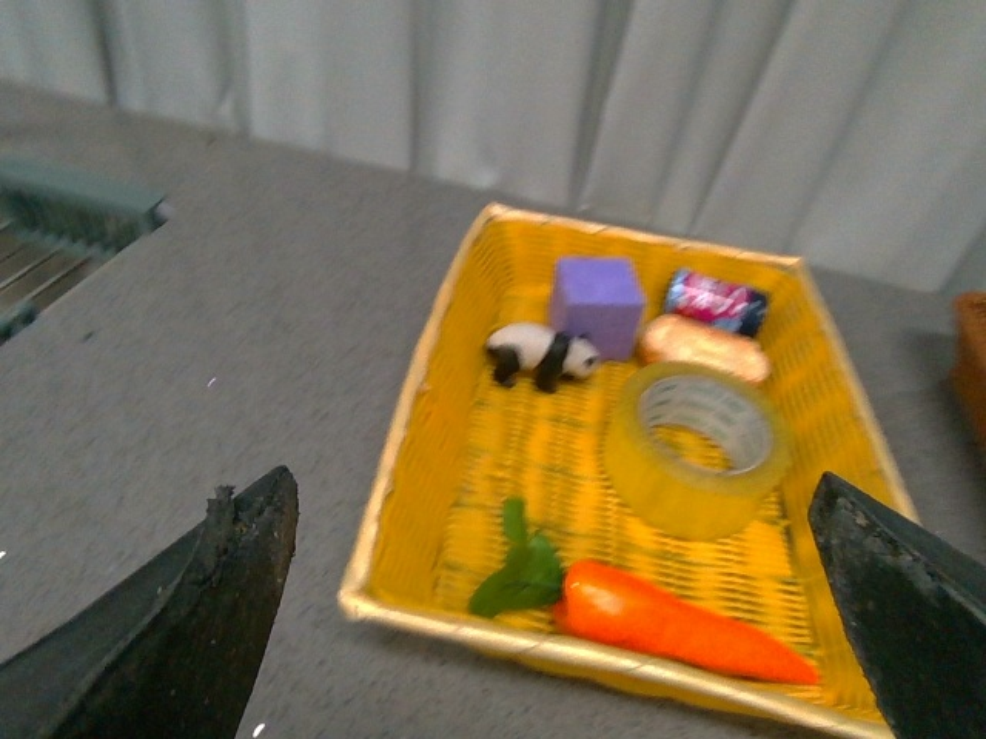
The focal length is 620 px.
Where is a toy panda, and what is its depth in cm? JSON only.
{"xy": [535, 347], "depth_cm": 44.7}
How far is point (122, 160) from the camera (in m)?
0.70
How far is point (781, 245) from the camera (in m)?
0.66
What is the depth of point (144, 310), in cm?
51.1
